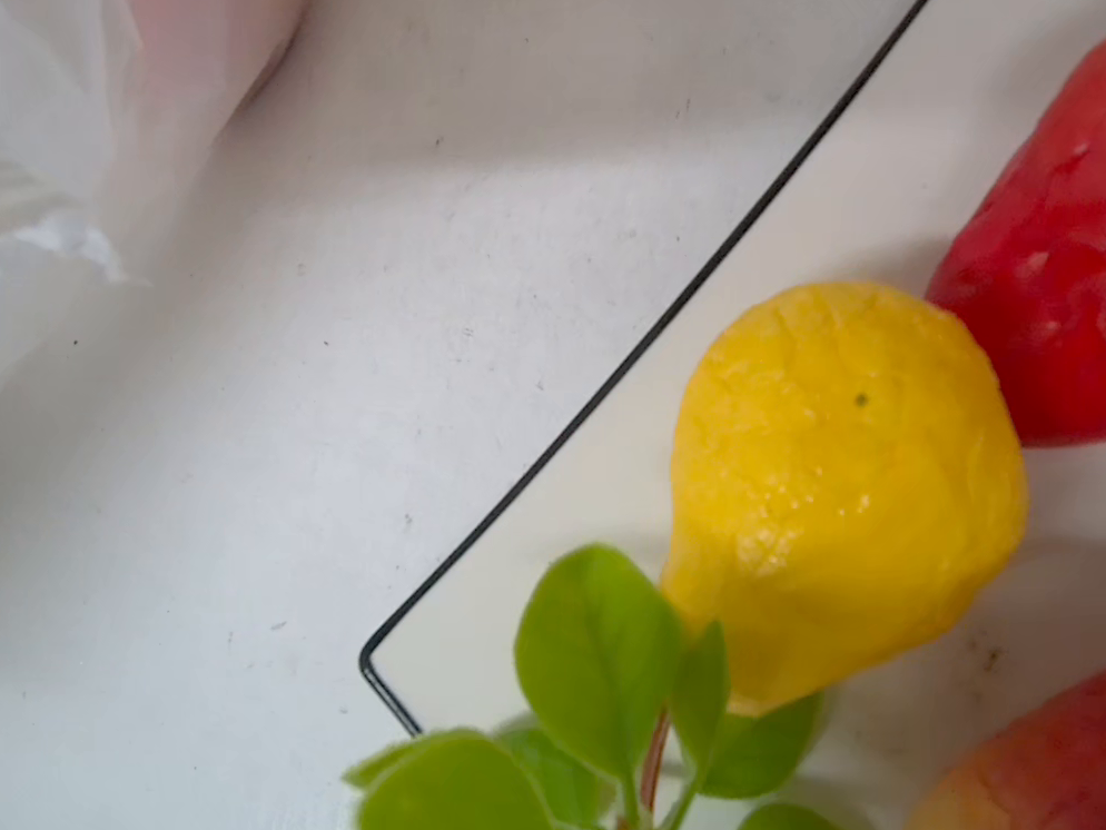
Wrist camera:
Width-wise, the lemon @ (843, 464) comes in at 5.0 cm.
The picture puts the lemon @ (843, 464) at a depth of 10.0 cm.
